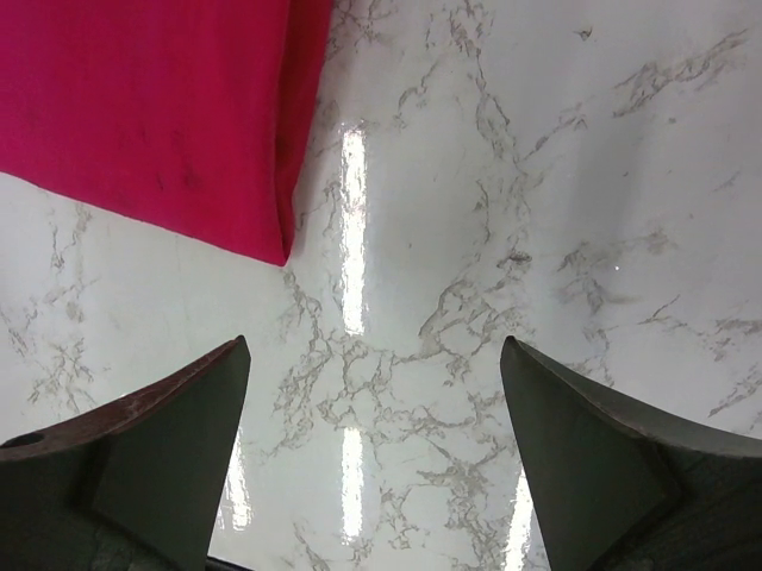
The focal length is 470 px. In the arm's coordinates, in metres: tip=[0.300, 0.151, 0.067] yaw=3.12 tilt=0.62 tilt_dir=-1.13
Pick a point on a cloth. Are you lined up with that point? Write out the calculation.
Cloth: pixel (157, 112)
Spot straight below the gripper: (413, 294)
Error right in the image ≈ -0.096 m
Error up in the image ≈ 0.075 m
Image right, in the arm's axes = (cos(yaw), sin(yaw)) = (cos(3.12), sin(3.12)) = (-1.000, 0.022)
Image up, in the arm's axes = (-sin(yaw), cos(yaw)) = (-0.022, -1.000)
Move = error right × image right + error up × image up = -0.096 × (-1.000, 0.022) + 0.075 × (-0.022, -1.000) = (0.094, -0.077) m
Target = tip + move = (0.300, 0.151) + (0.094, -0.077) = (0.394, 0.074) m
Length of the move = √(0.094² + (-0.077)²) = 0.122 m
Lined up (within 0.02 m)? 0.122 ≥ 0.02, so no
